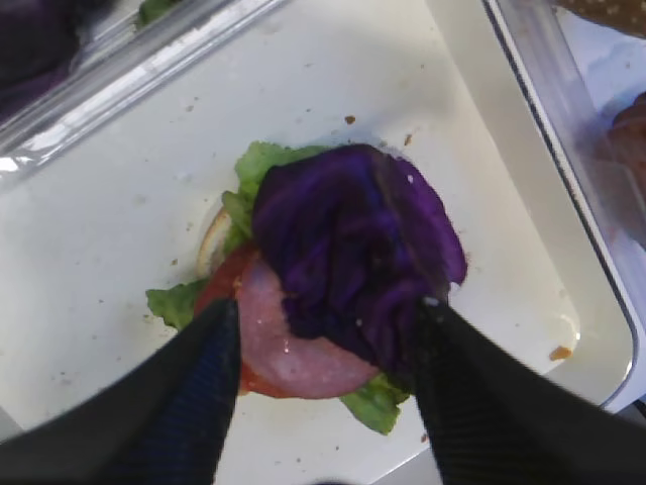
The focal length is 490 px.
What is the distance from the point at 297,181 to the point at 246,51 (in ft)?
0.196

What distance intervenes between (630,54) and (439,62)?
0.272 ft

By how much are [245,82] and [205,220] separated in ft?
0.184

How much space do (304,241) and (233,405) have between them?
5.9 cm

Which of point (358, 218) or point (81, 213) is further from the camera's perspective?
point (81, 213)

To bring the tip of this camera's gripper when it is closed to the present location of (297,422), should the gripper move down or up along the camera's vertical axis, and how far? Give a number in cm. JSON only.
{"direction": "down", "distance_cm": 6.5}

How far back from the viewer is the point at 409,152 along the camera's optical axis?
20.3 cm

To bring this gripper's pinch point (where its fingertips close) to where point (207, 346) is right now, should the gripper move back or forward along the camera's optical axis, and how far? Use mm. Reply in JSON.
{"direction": "back", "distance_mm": 28}

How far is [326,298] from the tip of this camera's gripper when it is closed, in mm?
39

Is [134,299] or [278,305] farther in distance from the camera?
[134,299]

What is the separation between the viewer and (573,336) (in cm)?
23.7

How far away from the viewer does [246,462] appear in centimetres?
22.8

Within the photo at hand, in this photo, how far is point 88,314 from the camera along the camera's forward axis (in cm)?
20.0

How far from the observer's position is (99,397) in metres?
0.075

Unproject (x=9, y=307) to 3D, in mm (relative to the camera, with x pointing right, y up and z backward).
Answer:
(-123, -34, -195)

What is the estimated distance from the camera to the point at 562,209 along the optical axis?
7.94 inches

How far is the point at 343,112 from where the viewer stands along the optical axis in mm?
195

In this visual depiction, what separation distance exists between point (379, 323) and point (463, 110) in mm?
100

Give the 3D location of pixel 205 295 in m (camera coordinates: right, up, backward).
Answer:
(-0.042, -0.027, -0.176)

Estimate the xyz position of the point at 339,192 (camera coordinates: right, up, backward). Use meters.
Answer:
(0.005, 0.009, -0.159)

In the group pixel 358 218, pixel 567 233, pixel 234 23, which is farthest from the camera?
pixel 567 233

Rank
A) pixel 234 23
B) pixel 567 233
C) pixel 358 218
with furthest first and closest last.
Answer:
pixel 567 233 → pixel 234 23 → pixel 358 218

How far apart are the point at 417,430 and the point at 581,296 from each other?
9.8cm

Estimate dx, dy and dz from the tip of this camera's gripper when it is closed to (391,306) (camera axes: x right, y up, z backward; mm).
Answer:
(19, 2, -28)

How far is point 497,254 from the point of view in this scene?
0.723ft

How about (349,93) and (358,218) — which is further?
(349,93)

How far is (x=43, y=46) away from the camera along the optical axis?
0.160 metres
